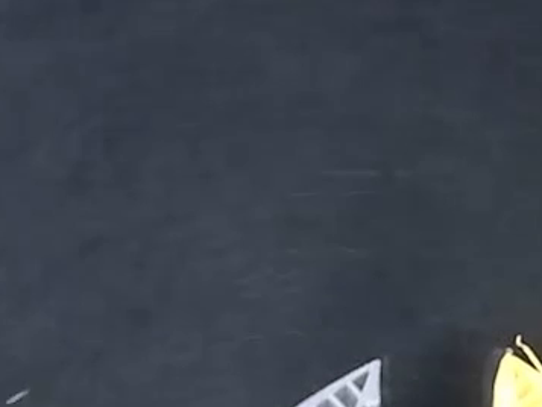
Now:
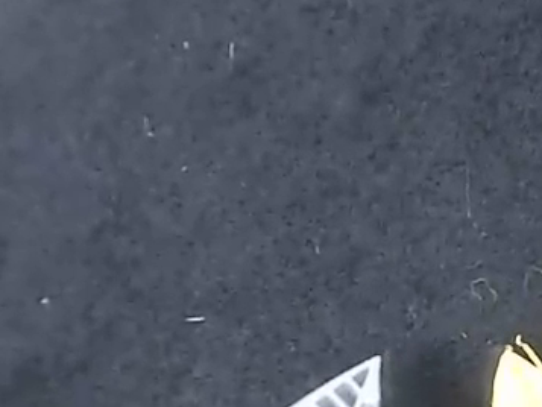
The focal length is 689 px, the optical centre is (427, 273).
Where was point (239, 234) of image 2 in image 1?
[18, 305]
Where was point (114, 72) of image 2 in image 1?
out of view
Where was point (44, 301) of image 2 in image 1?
out of view
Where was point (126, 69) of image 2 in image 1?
out of view
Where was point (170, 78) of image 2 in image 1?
out of view
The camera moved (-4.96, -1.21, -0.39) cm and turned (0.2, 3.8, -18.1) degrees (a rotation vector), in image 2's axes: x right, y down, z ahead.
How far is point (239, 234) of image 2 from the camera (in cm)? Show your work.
Same point in image 1: (18, 305)
Lens distortion: small
Corrected for the turn = (18, 305) rotated by (-0.2, -3.8, 18.1) degrees = (-35, 167)
Disparity in x = -35 - 239 = -274 px
Pixels from centre = -35 - 427 = -462 px
Depth = (focal length * move right - pixels from centre * move ahead) / disparity = (689 * (-4.96) - (-462) * (-0.39)) / (-274) = (-3417.44 - 180.18) / (-274) = -3597.62 / (-274) = 13.1 cm
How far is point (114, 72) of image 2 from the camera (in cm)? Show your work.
Same point in image 1: out of view, so can't triangulate
Estimated depth: about 13.1 cm
